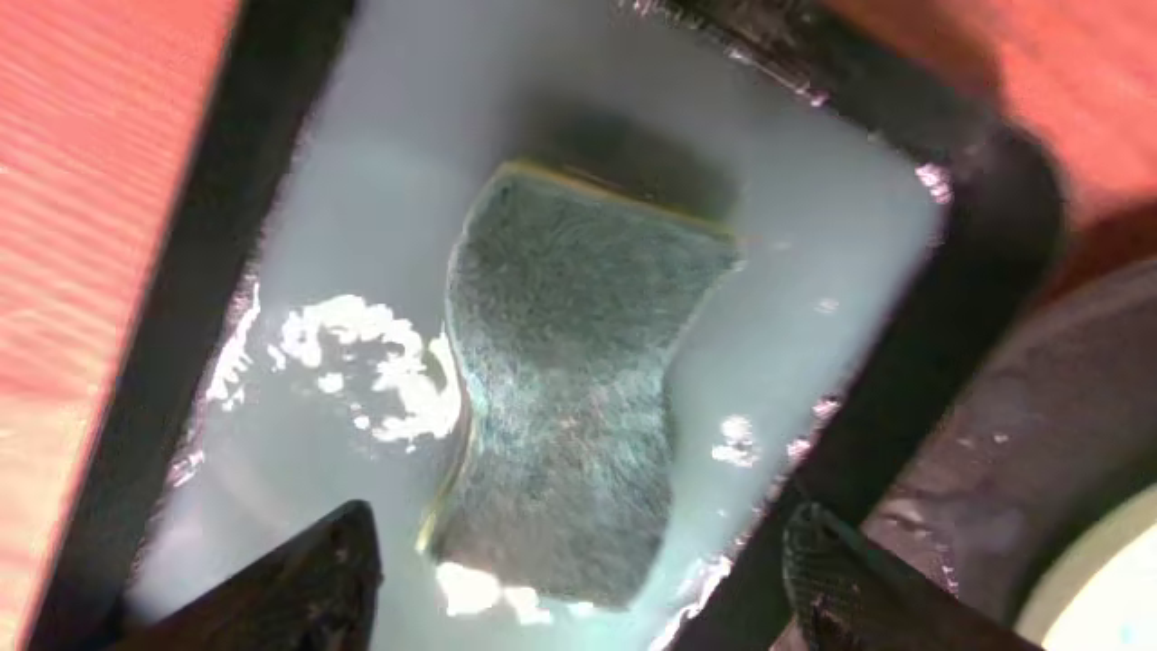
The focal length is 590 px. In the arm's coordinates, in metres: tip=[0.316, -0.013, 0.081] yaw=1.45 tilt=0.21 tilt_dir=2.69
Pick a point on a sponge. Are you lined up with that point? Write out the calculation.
Sponge: pixel (584, 270)
Spot straight below the gripper: (562, 394)
Gap right in the image ≈ 0.005 m
Gap up in the image ≈ 0.034 m
Image right, in the arm's axes = (cos(yaw), sin(yaw)) = (cos(1.45), sin(1.45)) = (0.121, 0.993)
Image up, in the arm's axes = (-sin(yaw), cos(yaw)) = (-0.993, 0.121)
Move = gap right · image right + gap up · image up = 0.005 · (0.121, 0.993) + 0.034 · (-0.993, 0.121) = (-0.033, 0.009) m
New position = tip + move = (0.316, -0.013) + (-0.033, 0.009) = (0.283, -0.004) m
Distance to move = √((-0.033)² + 0.009²) = 0.034 m
Lined up (within 0.02 m)? 0.034 ≥ 0.02, so no
